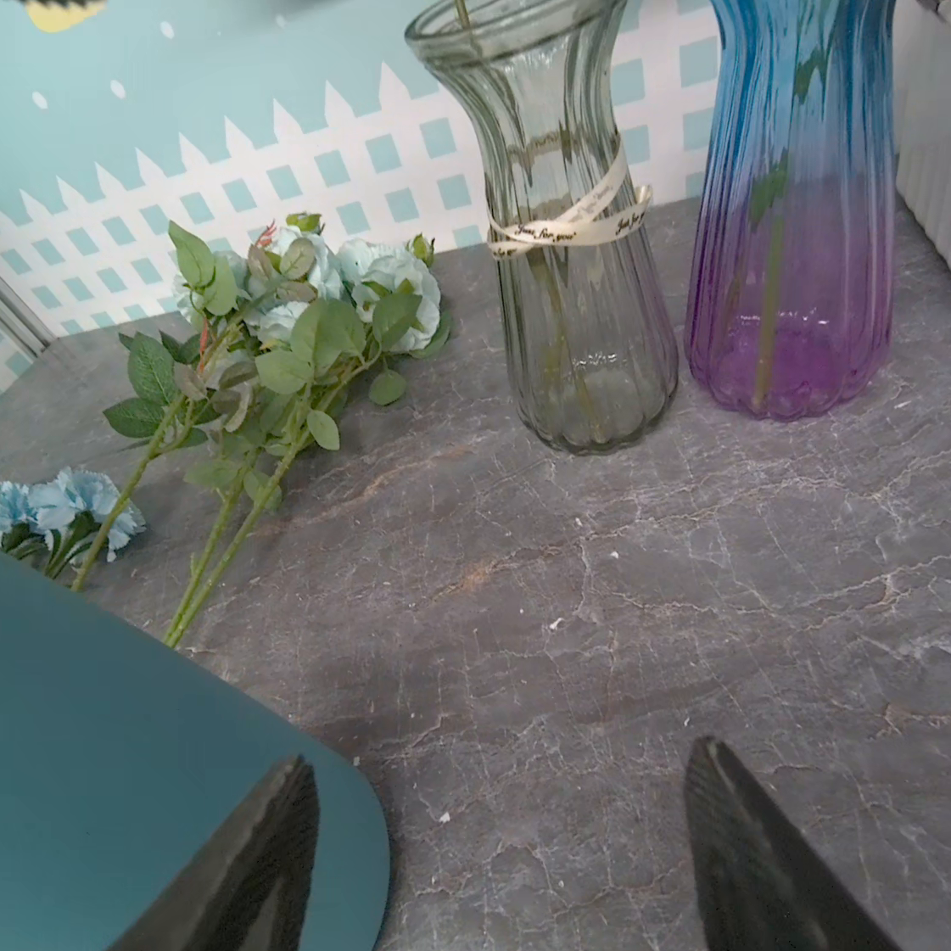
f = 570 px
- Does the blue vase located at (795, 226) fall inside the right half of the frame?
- yes
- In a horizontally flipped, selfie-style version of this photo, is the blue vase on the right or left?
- left
